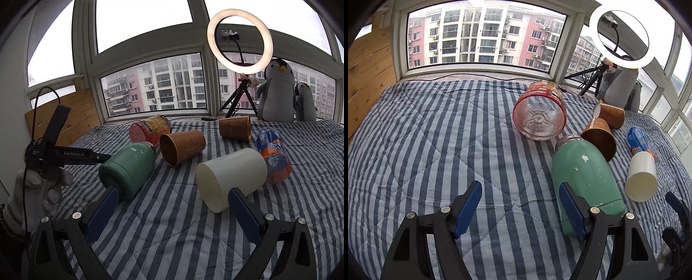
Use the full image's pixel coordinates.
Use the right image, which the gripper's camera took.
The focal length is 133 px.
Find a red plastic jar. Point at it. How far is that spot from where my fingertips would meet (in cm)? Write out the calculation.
Where the fingertips would meet: at (520, 181), depth: about 13.1 cm
Red plastic jar: at (540, 114), depth: about 19.1 cm
Ahead = object depth - fingertip depth = 19.1 - 13.1 = 6.0 cm
Right of the fingertips: about 3.0 cm
Down from the fingertips: about -8.3 cm
Total distance = sqrt(ahead^2 + right^2 + down^2) = sqrt(6.0^2 + 3.0^2 + (-8.3)^2) = 10.7 cm
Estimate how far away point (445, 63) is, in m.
0.398
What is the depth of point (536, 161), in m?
0.199
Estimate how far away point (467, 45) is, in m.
0.366
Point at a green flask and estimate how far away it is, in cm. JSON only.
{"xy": [584, 174], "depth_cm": 11.9}
